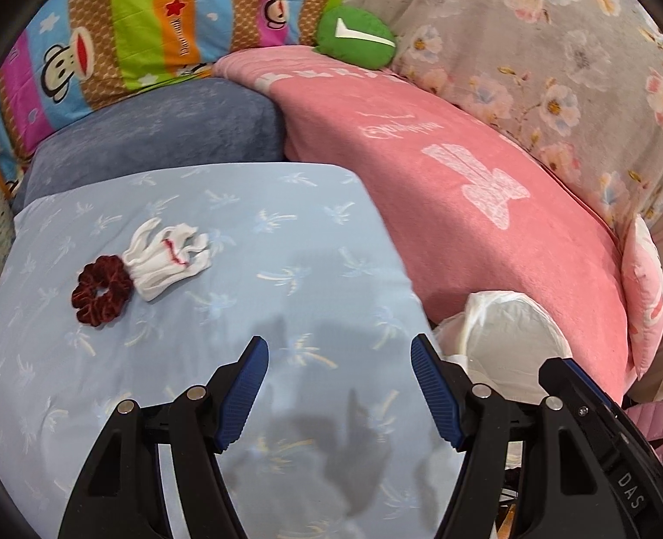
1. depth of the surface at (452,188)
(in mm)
392 mm.
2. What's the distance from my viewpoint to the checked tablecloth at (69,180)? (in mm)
I can't spot any checked tablecloth.
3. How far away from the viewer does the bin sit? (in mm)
Maybe 374 mm.
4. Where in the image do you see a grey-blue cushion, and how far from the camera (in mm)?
(162,130), 447 mm
